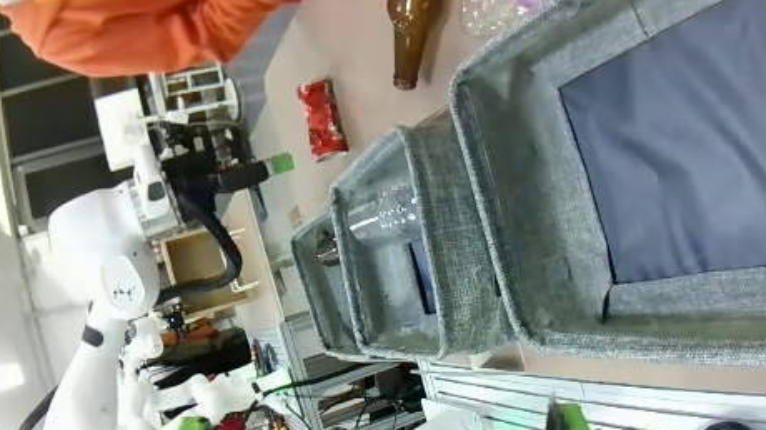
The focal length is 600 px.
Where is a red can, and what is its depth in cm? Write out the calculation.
Pixel: (315, 94)
Edge pixels: (313, 82), (331, 155)
Size in pixels = √((331 - 313)² + (155 - 82)²) = 75 px
Physical size ≈ 11.7 cm
Distance = focal length · physical size / size in pixels = 600 · 11.7 / 75 = 93.6 cm
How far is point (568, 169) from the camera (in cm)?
45.9
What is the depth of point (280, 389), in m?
2.338
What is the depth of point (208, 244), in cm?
285.1
